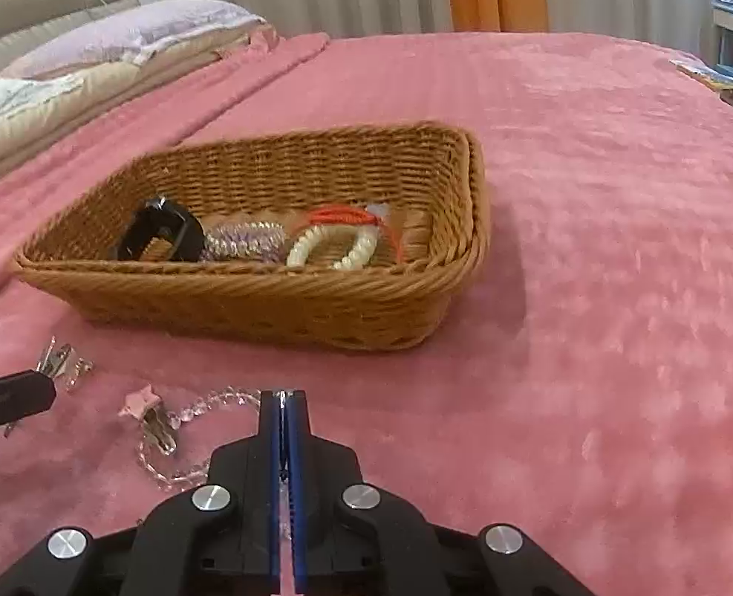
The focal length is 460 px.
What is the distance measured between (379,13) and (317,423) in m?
1.971

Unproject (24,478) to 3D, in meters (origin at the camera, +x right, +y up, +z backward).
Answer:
(-0.166, -0.093, -0.169)

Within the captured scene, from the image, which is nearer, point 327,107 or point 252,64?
point 327,107

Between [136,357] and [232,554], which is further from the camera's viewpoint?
[136,357]

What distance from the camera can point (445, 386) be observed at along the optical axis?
0.663 feet

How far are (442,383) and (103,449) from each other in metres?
0.164

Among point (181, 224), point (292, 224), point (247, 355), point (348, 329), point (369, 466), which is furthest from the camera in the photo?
point (292, 224)

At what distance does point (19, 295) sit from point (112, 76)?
0.591m

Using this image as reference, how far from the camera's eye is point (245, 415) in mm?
200

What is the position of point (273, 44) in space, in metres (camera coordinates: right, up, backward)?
(-0.244, 0.745, -1.177)

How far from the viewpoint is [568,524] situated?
0.142 meters

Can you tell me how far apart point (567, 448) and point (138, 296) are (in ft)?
0.719

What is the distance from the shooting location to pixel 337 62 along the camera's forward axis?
3.022 feet

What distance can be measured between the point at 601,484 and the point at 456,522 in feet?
0.199

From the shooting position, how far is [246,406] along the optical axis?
0.203 meters

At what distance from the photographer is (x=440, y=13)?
164.9cm

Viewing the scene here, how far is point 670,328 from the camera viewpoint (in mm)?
208

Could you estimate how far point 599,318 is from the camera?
222 mm

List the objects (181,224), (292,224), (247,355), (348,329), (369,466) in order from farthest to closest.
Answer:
(292,224) > (181,224) > (247,355) > (348,329) > (369,466)

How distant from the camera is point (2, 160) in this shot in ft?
1.594

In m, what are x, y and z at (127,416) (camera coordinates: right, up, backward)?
(-0.117, -0.060, -0.200)

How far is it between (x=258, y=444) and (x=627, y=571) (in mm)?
139

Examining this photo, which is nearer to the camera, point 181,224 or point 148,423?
point 148,423
